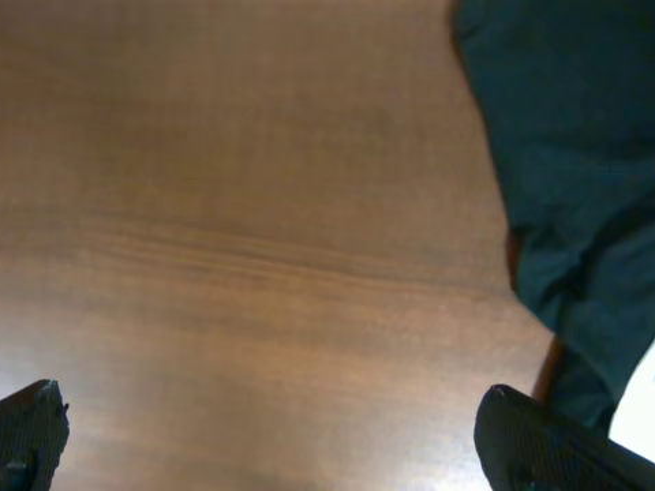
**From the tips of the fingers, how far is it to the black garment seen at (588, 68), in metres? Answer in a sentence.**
I estimate 0.444m.

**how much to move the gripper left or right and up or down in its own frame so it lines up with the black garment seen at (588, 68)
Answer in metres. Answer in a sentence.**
Shift 0.276m right and 0.052m up.

